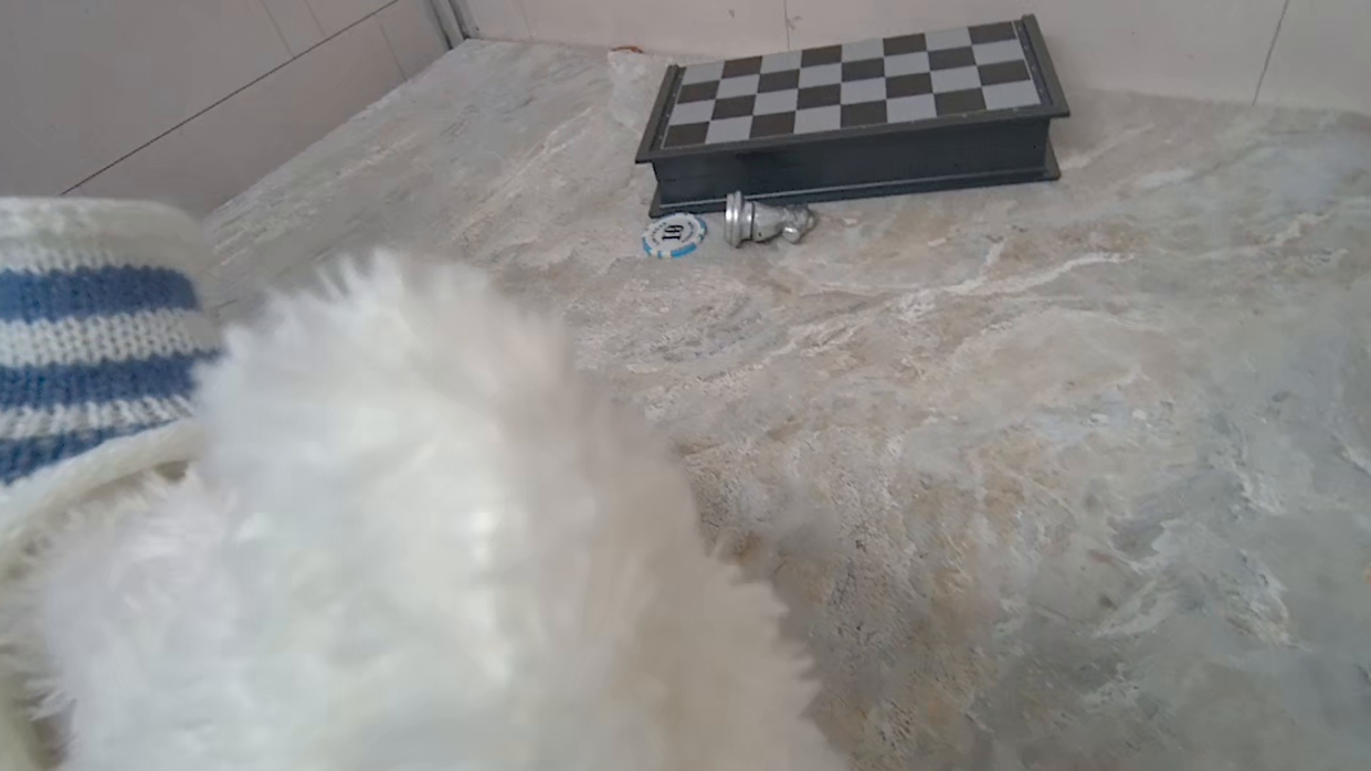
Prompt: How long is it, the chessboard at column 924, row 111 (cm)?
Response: Approximately 24.9 centimetres.

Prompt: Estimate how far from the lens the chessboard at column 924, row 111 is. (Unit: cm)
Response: I'd say 43.6 centimetres.

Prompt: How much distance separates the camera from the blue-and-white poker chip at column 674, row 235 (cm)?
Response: Estimated at 46.4 centimetres.

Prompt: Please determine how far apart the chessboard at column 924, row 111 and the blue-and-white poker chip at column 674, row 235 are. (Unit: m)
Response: The distance is about 0.163 metres.

